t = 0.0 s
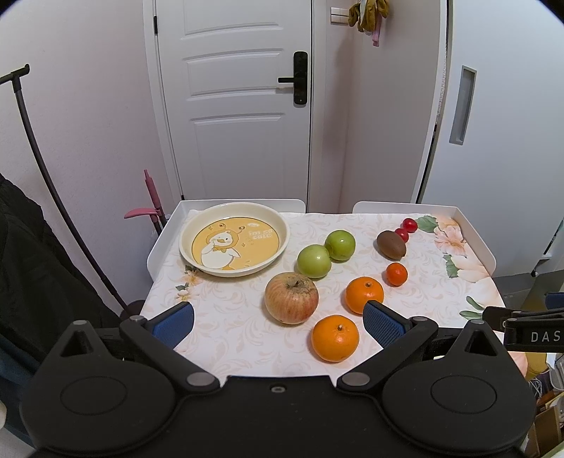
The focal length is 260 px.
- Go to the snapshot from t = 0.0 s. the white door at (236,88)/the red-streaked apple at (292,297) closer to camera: the red-streaked apple
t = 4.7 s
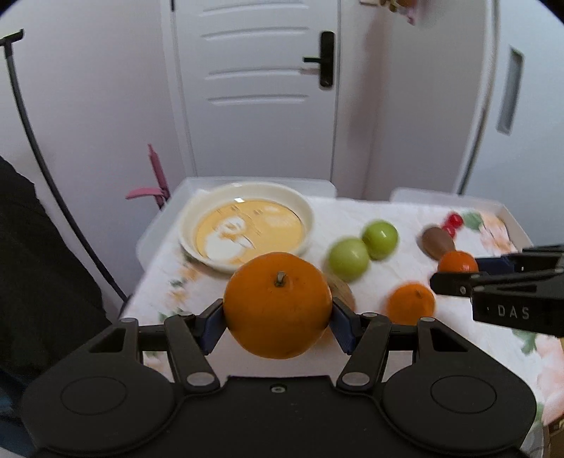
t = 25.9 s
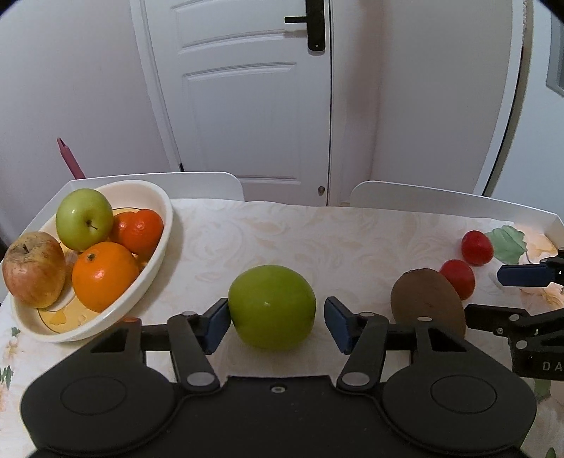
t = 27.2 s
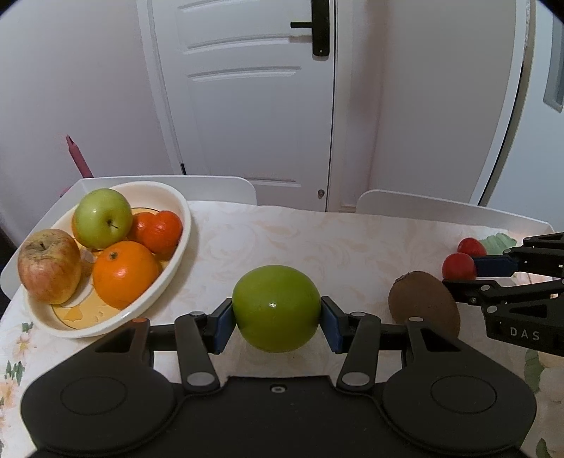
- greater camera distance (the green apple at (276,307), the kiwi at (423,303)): the kiwi
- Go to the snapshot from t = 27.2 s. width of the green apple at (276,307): 0.045 m
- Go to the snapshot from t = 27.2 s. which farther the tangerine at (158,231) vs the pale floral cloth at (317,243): the pale floral cloth
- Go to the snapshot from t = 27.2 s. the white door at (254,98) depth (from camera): 0.999 m
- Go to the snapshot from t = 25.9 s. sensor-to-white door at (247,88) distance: 0.955 m
